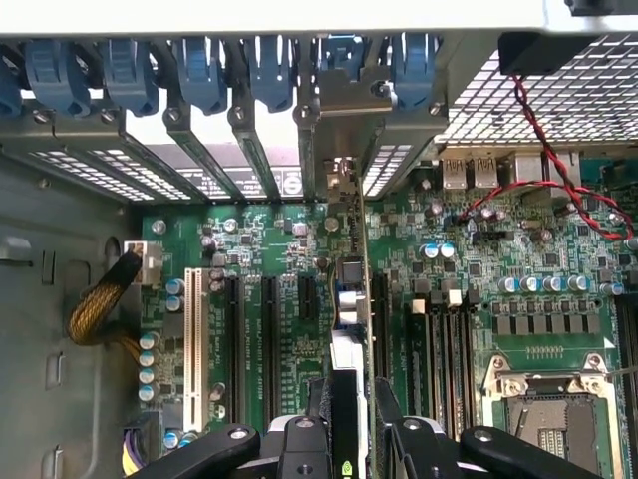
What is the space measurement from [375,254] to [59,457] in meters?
0.177

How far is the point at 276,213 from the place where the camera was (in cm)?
23.1

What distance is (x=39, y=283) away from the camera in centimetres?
15.4

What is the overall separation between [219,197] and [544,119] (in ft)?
0.539

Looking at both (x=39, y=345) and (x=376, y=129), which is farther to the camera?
(x=39, y=345)

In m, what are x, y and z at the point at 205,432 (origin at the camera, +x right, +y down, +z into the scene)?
(-0.062, 0.105, 0.216)

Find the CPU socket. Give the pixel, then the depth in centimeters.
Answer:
(538, 409), 21.9 centimeters

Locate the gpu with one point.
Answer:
[350,299]

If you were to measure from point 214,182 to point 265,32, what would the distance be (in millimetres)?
115

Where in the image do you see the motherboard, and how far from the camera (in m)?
(479, 289), 0.228 m

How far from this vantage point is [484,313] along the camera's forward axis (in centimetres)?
22.6

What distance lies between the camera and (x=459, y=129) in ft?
0.591

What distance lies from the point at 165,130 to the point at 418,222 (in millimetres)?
152

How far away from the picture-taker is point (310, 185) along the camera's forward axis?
19.5 cm

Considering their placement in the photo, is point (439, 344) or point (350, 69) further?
point (439, 344)

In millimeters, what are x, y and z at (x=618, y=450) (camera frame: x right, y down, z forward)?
(169, 116, 219)

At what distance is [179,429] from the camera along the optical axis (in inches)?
8.39

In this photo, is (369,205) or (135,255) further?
(369,205)

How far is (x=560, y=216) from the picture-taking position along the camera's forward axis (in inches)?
9.04

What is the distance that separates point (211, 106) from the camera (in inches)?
4.54
